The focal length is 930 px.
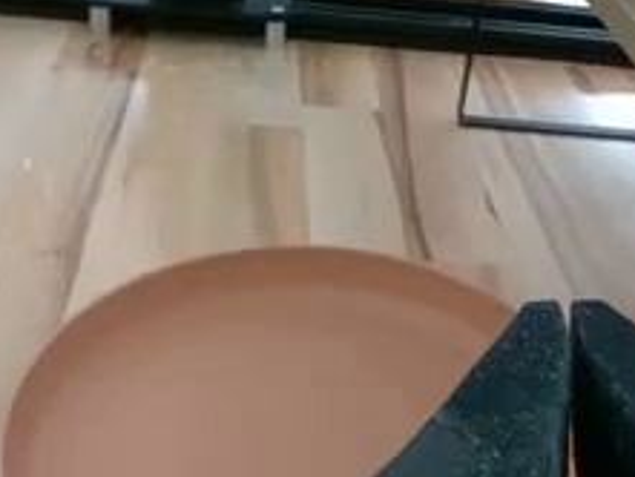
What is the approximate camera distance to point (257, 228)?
1.411ft

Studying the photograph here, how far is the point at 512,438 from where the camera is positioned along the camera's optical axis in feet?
0.229

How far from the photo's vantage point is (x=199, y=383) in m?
0.343

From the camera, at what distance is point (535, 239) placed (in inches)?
17.24

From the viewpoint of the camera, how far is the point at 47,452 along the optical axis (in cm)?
31.3

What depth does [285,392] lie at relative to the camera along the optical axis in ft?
1.117

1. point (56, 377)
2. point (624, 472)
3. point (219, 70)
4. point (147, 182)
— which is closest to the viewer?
point (624, 472)

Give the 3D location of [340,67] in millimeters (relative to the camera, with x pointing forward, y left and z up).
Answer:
(588, -16, 108)

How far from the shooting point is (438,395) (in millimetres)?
343

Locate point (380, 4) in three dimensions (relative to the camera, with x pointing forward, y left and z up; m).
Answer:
(0.648, -0.045, 0.165)

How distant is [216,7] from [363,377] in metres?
0.329

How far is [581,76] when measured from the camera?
62.0 cm

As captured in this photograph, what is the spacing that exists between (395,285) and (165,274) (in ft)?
0.292

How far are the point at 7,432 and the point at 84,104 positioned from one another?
0.253 meters

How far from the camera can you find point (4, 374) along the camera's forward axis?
342 millimetres

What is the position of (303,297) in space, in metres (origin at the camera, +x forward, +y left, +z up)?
(0.387, 0.004, -0.023)

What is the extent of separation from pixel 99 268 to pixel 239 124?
0.144 metres

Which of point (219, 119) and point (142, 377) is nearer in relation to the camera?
point (142, 377)

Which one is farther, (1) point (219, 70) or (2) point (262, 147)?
(1) point (219, 70)

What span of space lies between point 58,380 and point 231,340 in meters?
0.062

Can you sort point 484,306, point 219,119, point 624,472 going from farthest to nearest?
point 219,119
point 484,306
point 624,472

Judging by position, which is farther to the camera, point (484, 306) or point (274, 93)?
point (274, 93)

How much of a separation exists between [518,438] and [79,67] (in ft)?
1.708
